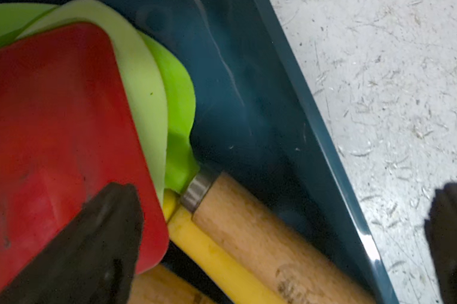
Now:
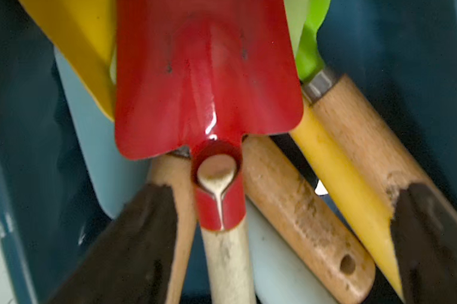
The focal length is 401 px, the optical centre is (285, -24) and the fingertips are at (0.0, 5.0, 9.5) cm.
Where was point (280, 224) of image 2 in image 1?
out of view
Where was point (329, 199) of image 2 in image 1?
out of view
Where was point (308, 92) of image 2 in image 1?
[184, 204]
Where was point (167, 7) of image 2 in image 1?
[2, 172]
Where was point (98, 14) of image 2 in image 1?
out of view
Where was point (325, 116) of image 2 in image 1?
[205, 226]
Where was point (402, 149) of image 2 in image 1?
[287, 236]
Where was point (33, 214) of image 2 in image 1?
out of view
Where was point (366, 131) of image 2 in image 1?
[246, 231]
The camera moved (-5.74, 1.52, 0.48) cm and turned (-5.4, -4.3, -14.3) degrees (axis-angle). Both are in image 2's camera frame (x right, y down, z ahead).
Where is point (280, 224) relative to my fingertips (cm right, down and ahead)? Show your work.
In image 1: out of view, so can't triangulate
Depth ≈ 16.3 cm
Right of the camera ≈ -0.2 cm
Down from the camera ≈ 9.5 cm
From the fingertips = (right, down, depth) - fingertips = (-0.2, 9.5, 16.3) - (0.0, 5.0, 9.5) = (-0.2, 4.5, 6.8) cm
Between the fingers? no
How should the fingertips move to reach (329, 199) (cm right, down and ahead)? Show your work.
In image 1: out of view, so can't triangulate
Depth ≈ 18.6 cm
Right of the camera ≈ 2.0 cm
Down from the camera ≈ 9.7 cm
From the fingertips = (right, down, depth) - fingertips = (2.0, 9.7, 18.6) - (0.0, 5.0, 9.5) = (2.0, 4.7, 9.1) cm
Between the fingers? no
